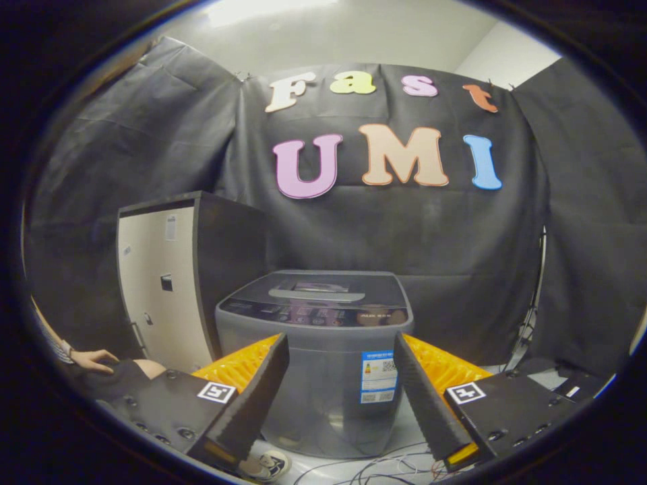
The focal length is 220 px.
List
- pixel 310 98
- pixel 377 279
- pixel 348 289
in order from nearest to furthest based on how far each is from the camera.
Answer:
pixel 348 289
pixel 377 279
pixel 310 98

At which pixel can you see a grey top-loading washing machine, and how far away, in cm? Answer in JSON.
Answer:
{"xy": [323, 364], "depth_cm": 29.9}

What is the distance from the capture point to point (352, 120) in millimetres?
768

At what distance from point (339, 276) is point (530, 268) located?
82.9 cm

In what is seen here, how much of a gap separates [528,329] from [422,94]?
1.392 meters

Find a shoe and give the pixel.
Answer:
(269, 465)

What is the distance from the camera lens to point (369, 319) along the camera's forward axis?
0.326m

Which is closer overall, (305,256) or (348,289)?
(348,289)

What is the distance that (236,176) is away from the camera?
2.907 feet

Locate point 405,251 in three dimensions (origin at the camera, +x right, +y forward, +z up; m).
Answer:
(0.287, 0.739, -0.036)

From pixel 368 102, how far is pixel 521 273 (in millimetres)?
1066

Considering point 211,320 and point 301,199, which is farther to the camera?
point 301,199

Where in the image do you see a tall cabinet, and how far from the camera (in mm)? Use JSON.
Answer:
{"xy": [172, 289], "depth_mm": 376}

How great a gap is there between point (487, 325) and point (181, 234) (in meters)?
1.078

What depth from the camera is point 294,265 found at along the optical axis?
0.850m

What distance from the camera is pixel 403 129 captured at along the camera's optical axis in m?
0.714

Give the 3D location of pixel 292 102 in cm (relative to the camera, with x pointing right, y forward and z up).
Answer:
(-17.4, 85.2, 77.0)

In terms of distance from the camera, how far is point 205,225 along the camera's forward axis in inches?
15.06

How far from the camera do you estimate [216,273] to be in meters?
0.411

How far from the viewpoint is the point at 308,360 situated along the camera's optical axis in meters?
0.303
